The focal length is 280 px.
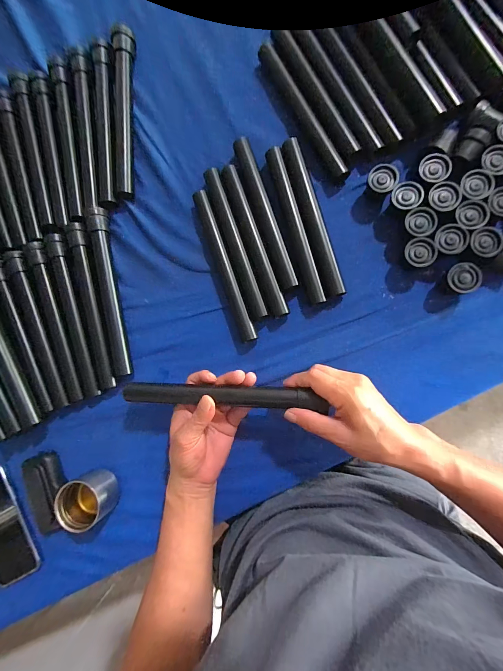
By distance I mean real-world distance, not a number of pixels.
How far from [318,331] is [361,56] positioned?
359 millimetres

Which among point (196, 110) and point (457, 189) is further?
point (196, 110)

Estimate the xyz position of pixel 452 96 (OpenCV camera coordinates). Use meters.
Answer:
(0.246, -0.292, 0.345)

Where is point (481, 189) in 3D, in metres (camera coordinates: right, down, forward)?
(0.268, -0.170, 0.328)

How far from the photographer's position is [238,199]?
1.273 ft

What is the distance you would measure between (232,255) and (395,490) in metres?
0.37

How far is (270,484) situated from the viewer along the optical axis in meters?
0.39

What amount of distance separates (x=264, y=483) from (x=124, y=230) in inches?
16.51

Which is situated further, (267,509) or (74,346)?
(74,346)

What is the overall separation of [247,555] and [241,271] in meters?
0.35

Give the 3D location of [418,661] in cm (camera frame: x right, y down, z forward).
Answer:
(10.0, 19.5, 16.8)

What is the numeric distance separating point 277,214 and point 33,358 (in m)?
0.41

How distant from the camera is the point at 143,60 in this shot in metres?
0.44

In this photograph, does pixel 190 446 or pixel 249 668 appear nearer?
pixel 249 668

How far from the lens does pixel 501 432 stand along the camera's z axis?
37.16 inches

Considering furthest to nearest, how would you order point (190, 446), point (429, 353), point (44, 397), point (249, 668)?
point (44, 397) > point (429, 353) > point (190, 446) > point (249, 668)

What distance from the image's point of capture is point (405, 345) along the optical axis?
36.7 centimetres

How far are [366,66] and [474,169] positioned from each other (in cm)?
19.2

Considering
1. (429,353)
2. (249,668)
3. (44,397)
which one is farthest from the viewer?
(44,397)

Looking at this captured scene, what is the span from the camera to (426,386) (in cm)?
36.1

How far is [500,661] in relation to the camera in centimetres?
15.6

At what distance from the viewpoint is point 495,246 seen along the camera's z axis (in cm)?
32.3

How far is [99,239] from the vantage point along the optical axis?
1.360 ft
